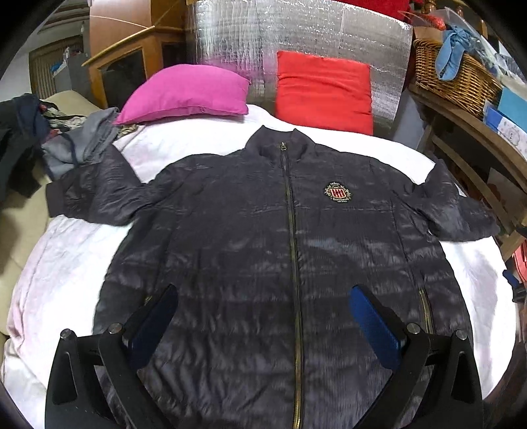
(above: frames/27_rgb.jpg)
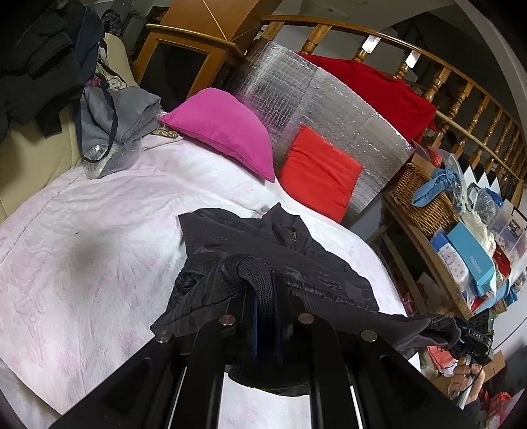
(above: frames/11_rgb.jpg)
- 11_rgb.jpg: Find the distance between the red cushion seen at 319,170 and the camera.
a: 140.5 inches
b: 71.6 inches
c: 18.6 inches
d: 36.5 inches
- d
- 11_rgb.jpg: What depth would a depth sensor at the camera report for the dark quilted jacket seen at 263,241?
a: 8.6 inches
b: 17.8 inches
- b
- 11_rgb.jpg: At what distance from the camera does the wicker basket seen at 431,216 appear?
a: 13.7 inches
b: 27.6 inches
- b
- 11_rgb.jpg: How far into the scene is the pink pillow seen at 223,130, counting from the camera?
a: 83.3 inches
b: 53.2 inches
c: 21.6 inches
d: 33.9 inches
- c
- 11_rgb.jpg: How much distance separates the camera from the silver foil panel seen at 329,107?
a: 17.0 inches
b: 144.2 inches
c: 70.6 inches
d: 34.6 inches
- d
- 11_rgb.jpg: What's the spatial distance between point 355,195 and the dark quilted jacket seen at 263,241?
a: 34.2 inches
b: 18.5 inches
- a
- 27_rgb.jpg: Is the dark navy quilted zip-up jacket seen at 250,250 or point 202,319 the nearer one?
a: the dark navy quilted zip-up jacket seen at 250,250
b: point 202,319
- b
